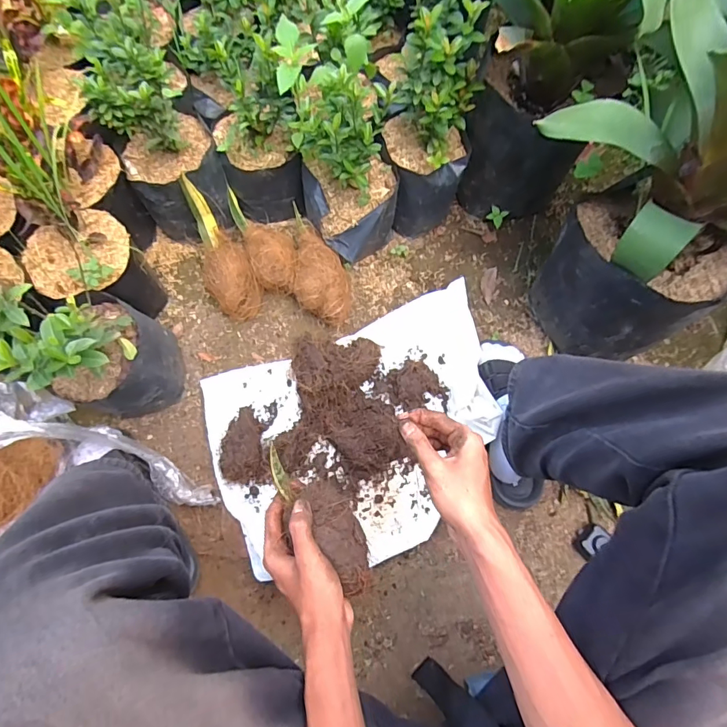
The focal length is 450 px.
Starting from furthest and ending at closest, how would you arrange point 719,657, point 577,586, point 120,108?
1. point 120,108
2. point 577,586
3. point 719,657

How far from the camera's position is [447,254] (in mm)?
862

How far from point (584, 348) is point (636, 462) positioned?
40.4cm

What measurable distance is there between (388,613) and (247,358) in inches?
17.88

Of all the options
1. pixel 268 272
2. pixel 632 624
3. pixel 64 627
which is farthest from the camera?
pixel 268 272

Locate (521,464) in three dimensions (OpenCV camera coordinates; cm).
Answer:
(20.7, 13.3, 59.2)

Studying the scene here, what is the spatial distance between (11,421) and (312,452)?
40.1 cm

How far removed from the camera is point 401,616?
63.7cm

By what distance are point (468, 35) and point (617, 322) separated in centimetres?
44.3

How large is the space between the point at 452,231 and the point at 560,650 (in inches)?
28.29

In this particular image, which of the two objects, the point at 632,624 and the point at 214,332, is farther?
the point at 214,332

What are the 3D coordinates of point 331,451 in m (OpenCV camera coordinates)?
(-0.052, 0.140, 0.711)

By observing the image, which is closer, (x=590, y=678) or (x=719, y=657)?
(x=719, y=657)

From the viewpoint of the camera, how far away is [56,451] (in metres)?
0.607

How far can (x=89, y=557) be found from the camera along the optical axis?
259 mm

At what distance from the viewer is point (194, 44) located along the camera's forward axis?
709 mm

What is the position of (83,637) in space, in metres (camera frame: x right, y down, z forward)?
(-0.129, 0.126, 0.200)

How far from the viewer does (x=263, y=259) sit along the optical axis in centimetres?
74.2

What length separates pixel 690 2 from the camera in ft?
1.654

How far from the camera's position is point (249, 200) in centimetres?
78.8

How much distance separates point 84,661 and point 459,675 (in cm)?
57.2

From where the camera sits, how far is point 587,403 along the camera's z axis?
0.443 metres

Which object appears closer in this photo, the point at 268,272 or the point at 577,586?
the point at 577,586
